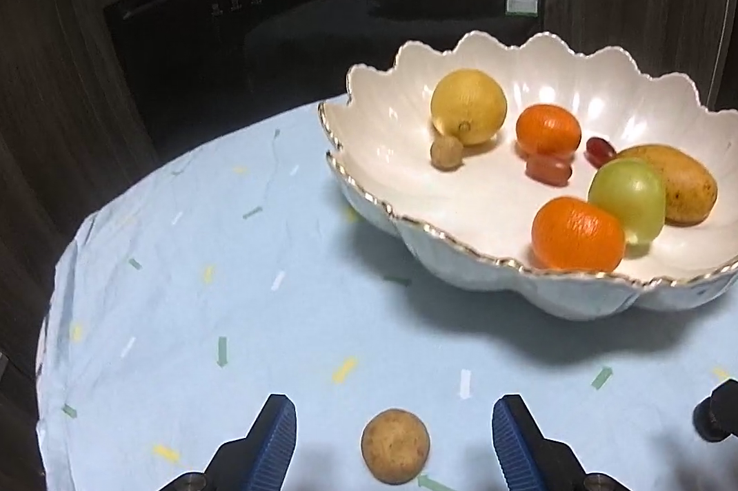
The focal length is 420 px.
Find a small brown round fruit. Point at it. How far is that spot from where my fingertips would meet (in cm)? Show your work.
Where the fingertips would meet: at (392, 406), depth: about 13.1 cm
Small brown round fruit: at (392, 440), depth: about 14.4 cm
Forward = object depth - fingertip depth = 14.4 - 13.1 = 1.3 cm
Right of the fingertips: about 0.0 cm
Down from the fingertips: about 1.6 cm
Distance = sqrt(forward^2 + right^2 + down^2) = sqrt(1.3^2 + 0.0^2 + 1.6^2) = 2.1 cm
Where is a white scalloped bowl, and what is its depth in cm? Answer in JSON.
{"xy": [465, 222], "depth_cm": 23.4}
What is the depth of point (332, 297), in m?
0.216
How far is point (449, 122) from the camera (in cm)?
26.2
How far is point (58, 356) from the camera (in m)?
0.193
